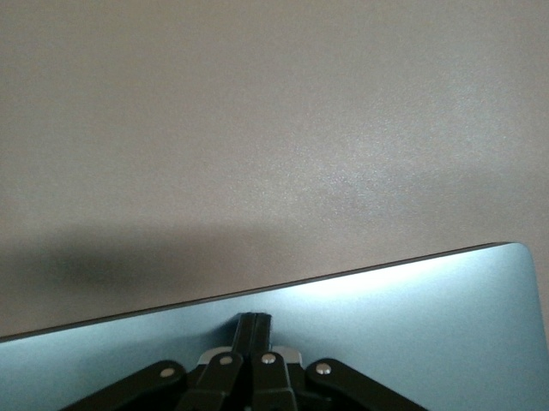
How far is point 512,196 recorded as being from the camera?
188 mm

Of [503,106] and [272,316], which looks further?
[503,106]

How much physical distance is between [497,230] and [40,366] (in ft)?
0.808

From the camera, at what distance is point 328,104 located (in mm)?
178

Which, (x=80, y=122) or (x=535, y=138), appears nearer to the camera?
(x=80, y=122)

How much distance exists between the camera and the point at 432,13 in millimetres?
186

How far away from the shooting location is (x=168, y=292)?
0.549 ft

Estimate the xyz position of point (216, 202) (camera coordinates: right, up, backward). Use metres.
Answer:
(-0.031, 0.003, -0.171)

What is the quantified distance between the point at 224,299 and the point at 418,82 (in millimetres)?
157

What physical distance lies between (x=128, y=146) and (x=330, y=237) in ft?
0.374

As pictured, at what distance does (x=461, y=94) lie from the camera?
7.34 inches

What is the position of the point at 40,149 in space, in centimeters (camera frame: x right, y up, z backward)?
(-11.7, 3.0, -16.3)

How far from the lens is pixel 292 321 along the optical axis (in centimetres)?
16.9

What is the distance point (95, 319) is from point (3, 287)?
1.80 inches

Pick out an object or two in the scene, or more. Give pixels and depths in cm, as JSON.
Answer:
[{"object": "lid", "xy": [429, 318], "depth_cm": 17.7}]

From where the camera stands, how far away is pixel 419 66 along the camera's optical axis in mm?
184

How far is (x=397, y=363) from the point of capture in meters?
0.174
